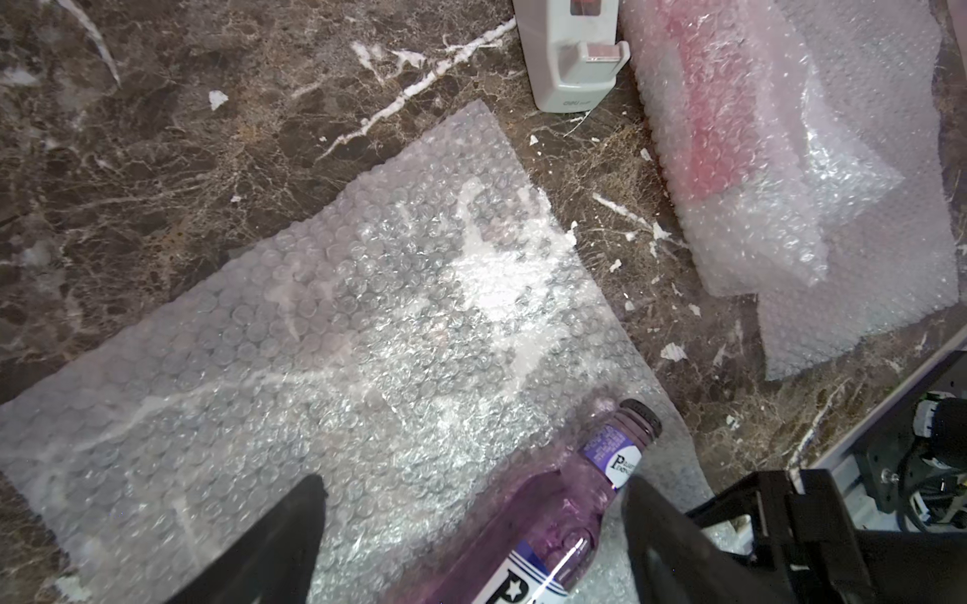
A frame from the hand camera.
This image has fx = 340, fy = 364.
### How far left or right of the fingertips is the bubble wrap roll at <408, 338>?
Left: 4.0cm.

### how far forward along the tool axis is the bubble wrap roll at <408, 338> relative to the finger tips
11.5cm.

